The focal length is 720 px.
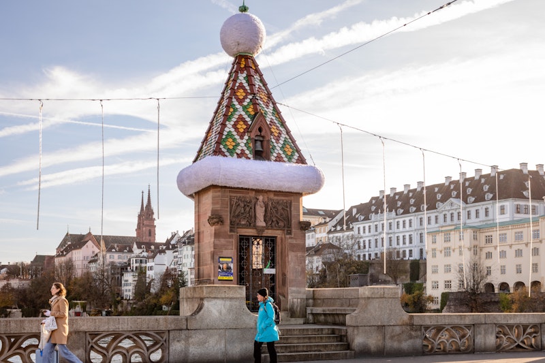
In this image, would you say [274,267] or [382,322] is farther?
[274,267]

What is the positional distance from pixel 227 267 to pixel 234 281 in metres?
0.49

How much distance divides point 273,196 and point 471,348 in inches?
256

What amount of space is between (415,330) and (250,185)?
5.73 m

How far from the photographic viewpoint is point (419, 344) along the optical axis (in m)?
16.2

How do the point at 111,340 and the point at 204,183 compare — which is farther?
the point at 204,183

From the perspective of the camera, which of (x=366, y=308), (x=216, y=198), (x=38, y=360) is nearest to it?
(x=38, y=360)

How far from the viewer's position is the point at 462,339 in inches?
656

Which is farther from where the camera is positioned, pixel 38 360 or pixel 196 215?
pixel 196 215

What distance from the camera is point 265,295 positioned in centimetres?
1334

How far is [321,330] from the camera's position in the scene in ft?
53.8

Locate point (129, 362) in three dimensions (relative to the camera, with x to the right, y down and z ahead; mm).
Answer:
(-2745, 3469, 13711)

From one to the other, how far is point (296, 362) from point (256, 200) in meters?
5.78

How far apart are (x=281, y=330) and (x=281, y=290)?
12.4 ft

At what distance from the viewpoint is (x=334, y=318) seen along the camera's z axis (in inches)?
693

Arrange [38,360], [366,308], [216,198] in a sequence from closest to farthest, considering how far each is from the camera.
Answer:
[38,360] → [366,308] → [216,198]

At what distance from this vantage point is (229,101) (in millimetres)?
20219

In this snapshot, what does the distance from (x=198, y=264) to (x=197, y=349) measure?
5.54 m

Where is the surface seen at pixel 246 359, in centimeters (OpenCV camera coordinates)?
(-54, 368, 1484)

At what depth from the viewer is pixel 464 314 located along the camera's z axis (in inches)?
676

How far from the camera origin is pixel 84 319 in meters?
13.5

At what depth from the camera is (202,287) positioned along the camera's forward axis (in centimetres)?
1477

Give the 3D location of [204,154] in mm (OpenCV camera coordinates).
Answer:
(-1942, -773, 20312)
